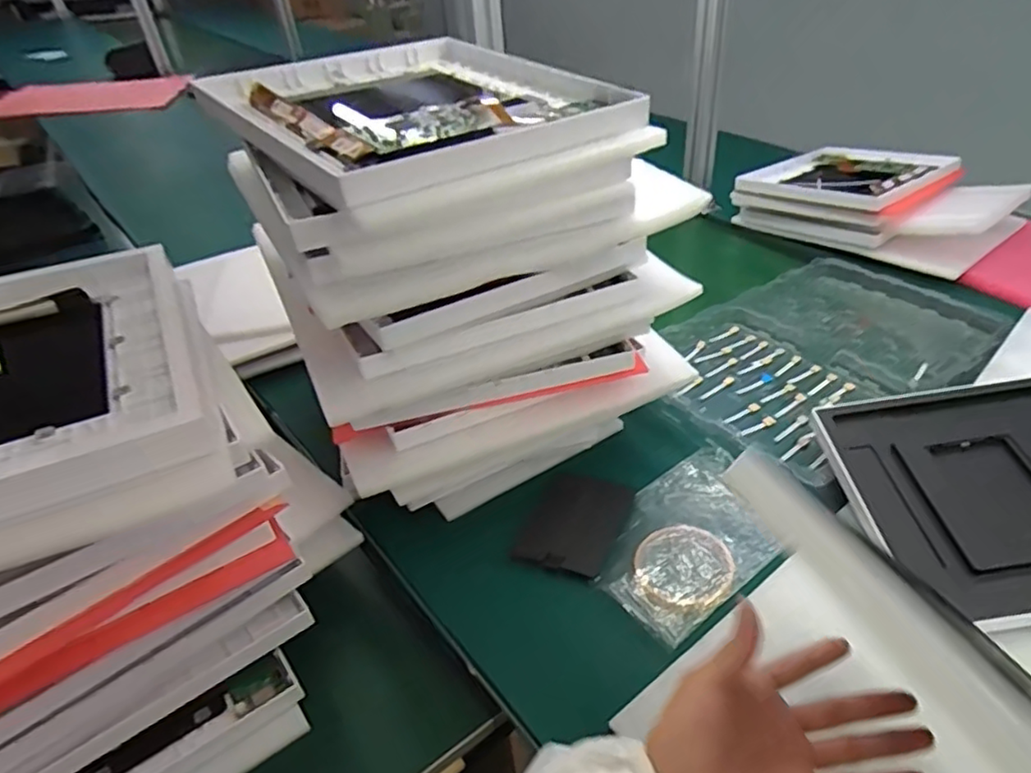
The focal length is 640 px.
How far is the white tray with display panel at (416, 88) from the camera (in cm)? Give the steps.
Opposite edges: (194, 83), (647, 122)
Physical size ≈ 37.7 cm
Apparent size = √((647 − 194)² + (122 − 83)²) = 455 px
Distance = focal length × physical size ÷ apparent size = 640 × 37.7 ÷ 455 = 53.0 cm
